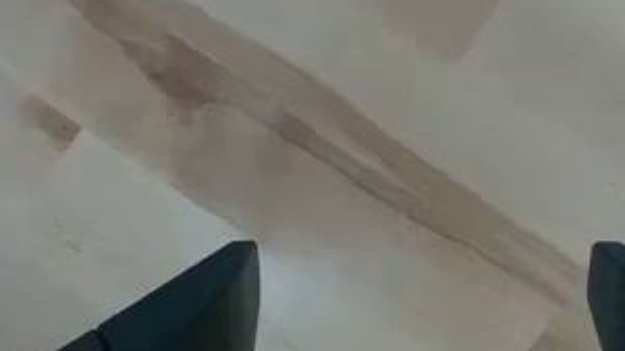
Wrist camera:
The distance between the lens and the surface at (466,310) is 23.5 cm.
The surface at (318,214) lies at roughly 23.8 cm from the camera.
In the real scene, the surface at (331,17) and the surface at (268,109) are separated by 3.8 cm, point to point.
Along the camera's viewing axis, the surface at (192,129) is 24.0 cm out.
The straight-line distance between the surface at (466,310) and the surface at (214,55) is 12.4 cm.
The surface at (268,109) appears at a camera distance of 23.7 cm.
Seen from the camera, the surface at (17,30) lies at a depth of 24.3 cm.
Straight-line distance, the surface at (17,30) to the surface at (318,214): 12.2 cm.
